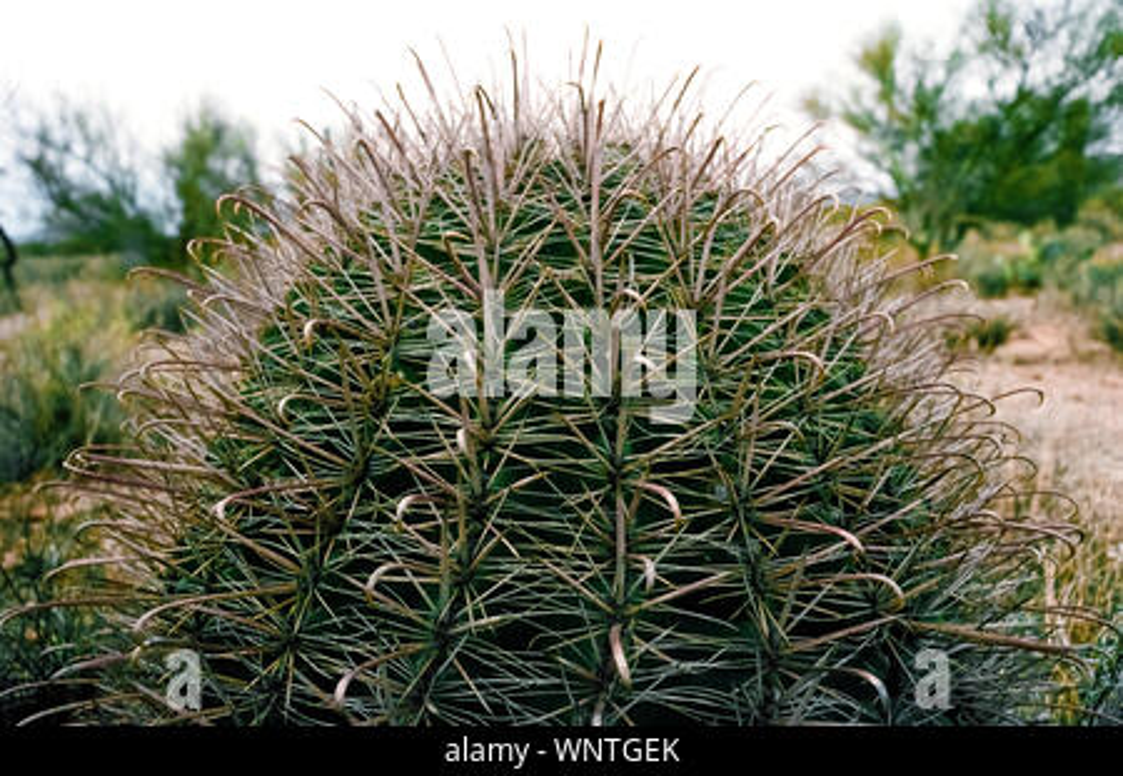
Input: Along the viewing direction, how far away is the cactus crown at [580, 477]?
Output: 0.674 m.
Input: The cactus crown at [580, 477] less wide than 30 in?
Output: Yes.
